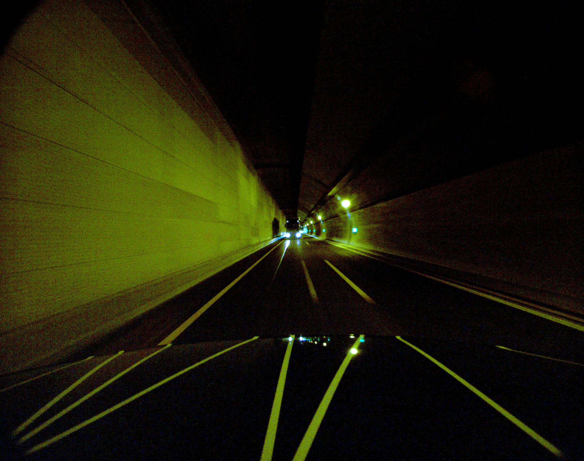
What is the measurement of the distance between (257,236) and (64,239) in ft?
57.3

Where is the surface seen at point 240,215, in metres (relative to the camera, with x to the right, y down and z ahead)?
(-3.83, -1.29, 14.93)

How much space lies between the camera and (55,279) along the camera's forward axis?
10.8 ft

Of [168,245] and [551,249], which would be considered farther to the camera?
[168,245]

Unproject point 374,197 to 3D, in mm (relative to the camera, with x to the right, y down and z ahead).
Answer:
(5159, -2223, 13082)

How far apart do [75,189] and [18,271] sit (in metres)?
1.54

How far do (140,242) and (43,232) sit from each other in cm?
202

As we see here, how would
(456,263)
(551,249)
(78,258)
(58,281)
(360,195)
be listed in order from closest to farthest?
(58,281), (78,258), (551,249), (456,263), (360,195)

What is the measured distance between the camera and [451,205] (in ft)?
23.4

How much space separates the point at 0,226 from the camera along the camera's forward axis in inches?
107

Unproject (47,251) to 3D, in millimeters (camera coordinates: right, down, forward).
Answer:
(-3835, 296, 3203)

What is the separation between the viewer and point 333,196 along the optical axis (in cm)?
2083

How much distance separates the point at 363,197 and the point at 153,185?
12575mm

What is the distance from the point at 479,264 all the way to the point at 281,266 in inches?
277

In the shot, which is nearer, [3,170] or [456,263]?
[3,170]

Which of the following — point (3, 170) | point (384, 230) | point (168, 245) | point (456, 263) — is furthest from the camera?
point (384, 230)

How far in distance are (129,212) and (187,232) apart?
8.35 ft

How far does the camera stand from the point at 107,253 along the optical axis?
13.8ft

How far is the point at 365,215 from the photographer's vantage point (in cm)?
1580

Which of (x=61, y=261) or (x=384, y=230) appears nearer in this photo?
(x=61, y=261)

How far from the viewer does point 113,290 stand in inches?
170

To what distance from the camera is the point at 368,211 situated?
14820mm

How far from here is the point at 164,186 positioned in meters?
6.23
